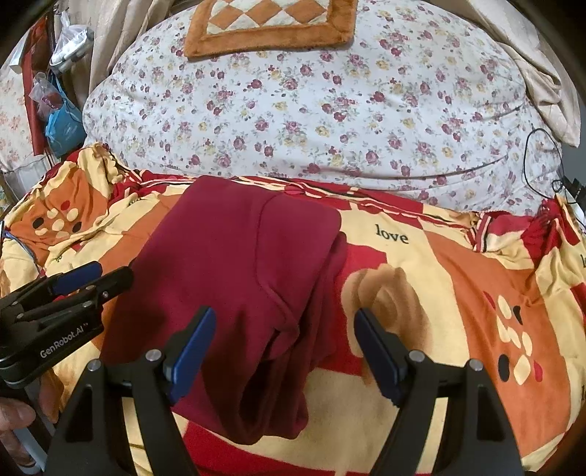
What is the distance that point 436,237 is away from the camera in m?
0.29

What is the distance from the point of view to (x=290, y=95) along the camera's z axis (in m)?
0.38

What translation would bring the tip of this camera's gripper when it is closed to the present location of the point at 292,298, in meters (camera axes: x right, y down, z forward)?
(0.005, -0.003, 0.024)

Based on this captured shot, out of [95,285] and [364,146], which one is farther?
[364,146]

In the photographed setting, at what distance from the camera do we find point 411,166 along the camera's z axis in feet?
1.13

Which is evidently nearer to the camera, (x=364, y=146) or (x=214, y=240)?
(x=214, y=240)

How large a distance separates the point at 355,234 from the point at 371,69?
0.36 meters

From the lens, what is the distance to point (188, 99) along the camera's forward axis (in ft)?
1.37

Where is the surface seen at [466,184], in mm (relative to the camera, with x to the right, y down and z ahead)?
(368, -132, 328)

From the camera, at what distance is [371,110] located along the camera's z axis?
351 mm

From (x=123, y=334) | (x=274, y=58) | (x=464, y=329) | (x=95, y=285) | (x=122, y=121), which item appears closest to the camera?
(x=95, y=285)

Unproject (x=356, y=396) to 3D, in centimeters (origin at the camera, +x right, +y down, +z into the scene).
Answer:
(5.7, 11.6, 14.3)

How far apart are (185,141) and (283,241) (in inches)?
16.08

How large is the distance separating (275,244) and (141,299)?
5.02 inches

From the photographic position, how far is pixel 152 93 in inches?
16.89

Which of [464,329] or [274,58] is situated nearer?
[464,329]

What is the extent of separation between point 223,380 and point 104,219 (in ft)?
1.49

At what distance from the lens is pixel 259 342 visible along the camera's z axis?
0.439 feet

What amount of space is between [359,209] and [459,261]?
178mm

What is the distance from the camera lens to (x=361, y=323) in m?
0.10

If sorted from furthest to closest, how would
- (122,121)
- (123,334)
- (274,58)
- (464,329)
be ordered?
1. (122,121)
2. (274,58)
3. (464,329)
4. (123,334)

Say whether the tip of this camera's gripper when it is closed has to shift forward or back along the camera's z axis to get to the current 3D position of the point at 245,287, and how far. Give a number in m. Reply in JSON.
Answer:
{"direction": "forward", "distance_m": 0.036}

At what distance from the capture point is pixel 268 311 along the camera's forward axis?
0.15 m

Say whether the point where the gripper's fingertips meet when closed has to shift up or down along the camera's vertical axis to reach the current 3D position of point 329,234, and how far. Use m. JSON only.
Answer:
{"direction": "up", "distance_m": 0.050}

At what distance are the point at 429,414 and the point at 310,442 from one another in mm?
125

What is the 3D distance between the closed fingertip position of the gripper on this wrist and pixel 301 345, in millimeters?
33

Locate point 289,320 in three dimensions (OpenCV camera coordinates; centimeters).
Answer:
(0.4, 4.6, 14.1)
